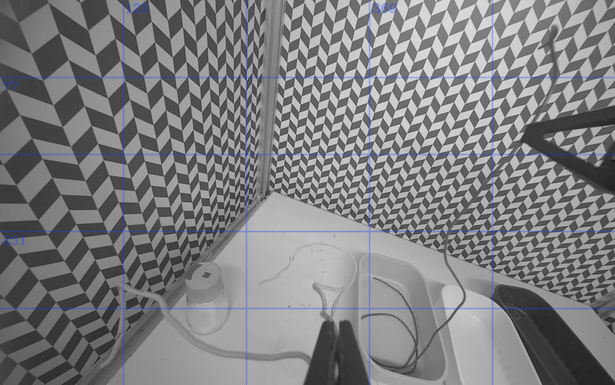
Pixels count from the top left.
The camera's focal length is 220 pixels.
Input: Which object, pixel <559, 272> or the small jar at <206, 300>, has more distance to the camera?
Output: That would be pixel <559, 272>.
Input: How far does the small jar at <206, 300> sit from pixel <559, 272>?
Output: 1031mm or so.
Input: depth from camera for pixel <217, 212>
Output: Pixel <217, 212> sits about 551mm away.
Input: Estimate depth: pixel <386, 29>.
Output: 521mm.
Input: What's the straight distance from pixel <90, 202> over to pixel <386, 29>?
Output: The distance is about 649mm.
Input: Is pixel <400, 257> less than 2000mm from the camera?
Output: Yes.
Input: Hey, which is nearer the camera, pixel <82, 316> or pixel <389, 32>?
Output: Pixel <82, 316>, it seems.
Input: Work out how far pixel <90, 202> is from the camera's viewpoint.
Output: Around 278mm.
